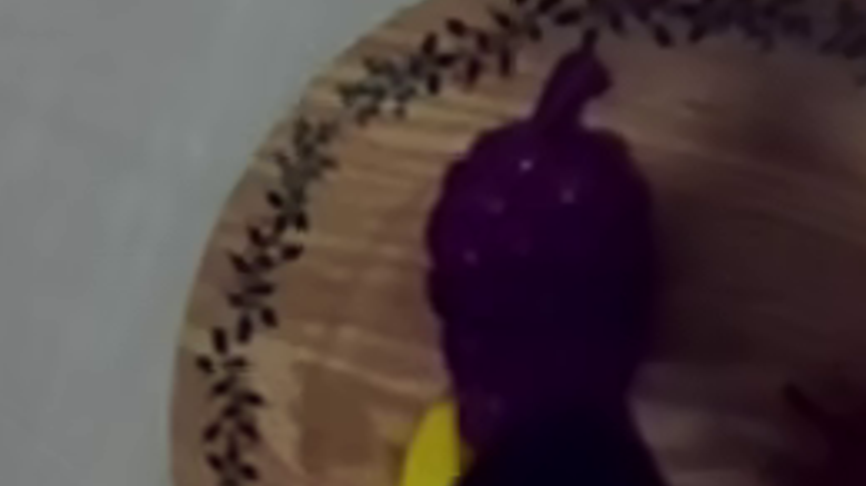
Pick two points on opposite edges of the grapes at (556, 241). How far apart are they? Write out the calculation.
Physical span ≈ 6.7 cm
Edge pixels: (428, 272), (652, 219)
Span in pixels = √((652 − 428)² + (272 − 219)²) = 230 px
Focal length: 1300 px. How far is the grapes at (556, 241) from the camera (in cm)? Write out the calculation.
Distance = focal length × physical span ÷ span in pixels = 1300 × 6.7 ÷ 230 = 37.9 cm
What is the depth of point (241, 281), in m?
0.412
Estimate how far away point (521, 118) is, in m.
0.394
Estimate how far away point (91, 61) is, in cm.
45.0
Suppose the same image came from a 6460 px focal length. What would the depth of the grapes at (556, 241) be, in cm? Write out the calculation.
Distance = focal length × physical span ÷ span in pixels = 6460 × 6.7 ÷ 230 = 188.2 cm
